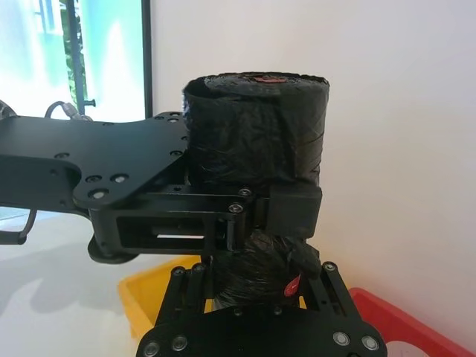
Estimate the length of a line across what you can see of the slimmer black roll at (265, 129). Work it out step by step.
Actual size ≈ 4.6 cm
Edge pixels: (188, 129), (323, 129)
Apparent size = 323 - 188 = 135 px
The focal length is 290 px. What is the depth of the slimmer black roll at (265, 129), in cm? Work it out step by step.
Distance from the camera = focal length * actual size / apparent size = 290 * 4.6 / 135 = 9.9 cm
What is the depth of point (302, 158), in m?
0.10
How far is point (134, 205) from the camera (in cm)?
9.0
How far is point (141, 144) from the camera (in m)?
0.12
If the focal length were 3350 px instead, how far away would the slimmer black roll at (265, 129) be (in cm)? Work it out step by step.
Distance from the camera = focal length * actual size / apparent size = 3350 * 4.6 / 135 = 114.1 cm
